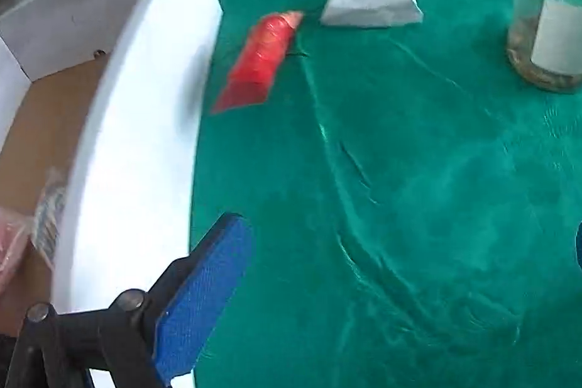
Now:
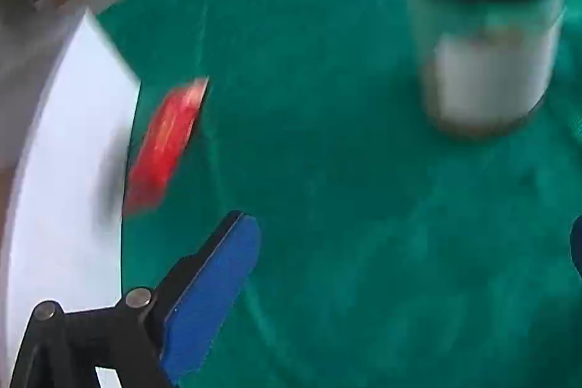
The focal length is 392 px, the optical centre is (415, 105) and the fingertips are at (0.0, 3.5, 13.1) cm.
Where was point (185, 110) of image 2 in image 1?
[283, 32]
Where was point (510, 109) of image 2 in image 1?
[581, 68]
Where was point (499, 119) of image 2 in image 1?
[572, 76]
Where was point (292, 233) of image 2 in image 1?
[388, 144]
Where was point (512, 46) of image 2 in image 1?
out of view
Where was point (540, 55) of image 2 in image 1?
out of view
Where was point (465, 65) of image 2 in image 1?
[556, 25]
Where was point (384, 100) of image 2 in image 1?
[473, 48]
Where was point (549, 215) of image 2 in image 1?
out of view
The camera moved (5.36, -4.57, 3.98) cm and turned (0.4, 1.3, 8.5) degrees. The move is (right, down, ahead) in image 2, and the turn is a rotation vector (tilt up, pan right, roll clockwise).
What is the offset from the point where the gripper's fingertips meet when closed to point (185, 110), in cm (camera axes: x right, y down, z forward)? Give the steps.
Same point in image 1: (283, 32)
Lens distortion: too large to triangulate
Depth ≈ 25.6 cm
Right of the camera ≈ -17.2 cm
Down from the camera ≈ 0.4 cm
Offset = (right, down, depth) − fingertips = (-17.2, 0.4, 25.6) − (0.0, 3.5, 13.1) = (-17.2, -3.1, 12.5) cm
Between the fingers? no
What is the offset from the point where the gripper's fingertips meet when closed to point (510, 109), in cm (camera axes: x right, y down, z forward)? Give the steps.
Same point in image 1: (581, 68)
Lens distortion: too large to triangulate
Depth ≈ 21.8 cm
Right of the camera = (x − centre x) × depth ÷ focal length = (510 − 415) × 21.8 ÷ 392 = 5.3 cm
Down from the camera = (y − centre y) × depth ÷ focal length = (109 − 105) × 21.8 ÷ 392 = 0.2 cm
Offset = (right, down, depth) − fingertips = (5.3, 0.2, 21.8) − (0.0, 3.5, 13.1) = (5.3, -3.3, 8.7) cm
Between the fingers? no
